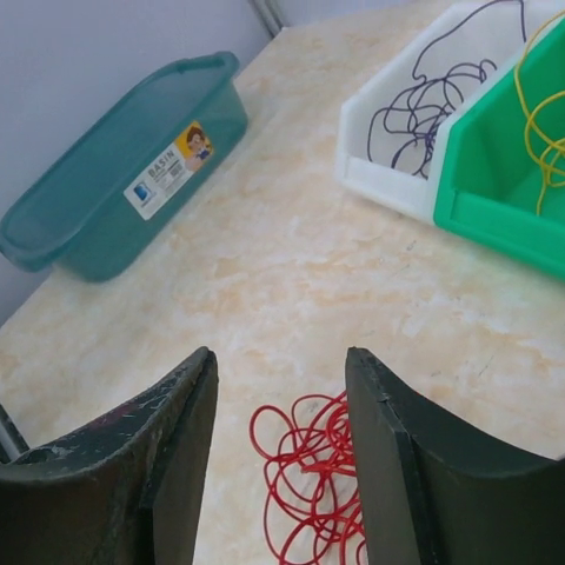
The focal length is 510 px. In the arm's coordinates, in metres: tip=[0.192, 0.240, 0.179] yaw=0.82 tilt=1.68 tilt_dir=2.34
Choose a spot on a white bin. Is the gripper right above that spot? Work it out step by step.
White bin: at (485, 40)
Going straight down, the gripper lands at: (448, 547)
Gap right in the picture ≈ 0.131 m
Gap up in the picture ≈ 0.338 m
Picture right, in the arm's axes = (cos(yaw), sin(yaw)) = (cos(0.82), sin(0.82)) = (0.682, 0.731)
Picture up, in the arm's axes = (-sin(yaw), cos(yaw)) = (-0.731, 0.682)
Move = gap right × picture right + gap up × picture up = 0.131 × (0.682, 0.731) + 0.338 × (-0.731, 0.682) = (-0.158, 0.326) m
New position = tip + move = (0.192, 0.240) + (-0.158, 0.326) = (0.034, 0.566) m
Distance to move = √((-0.158)² + 0.326²) = 0.362 m
Lined up (within 0.02 m)? 0.362 ≥ 0.02, so no
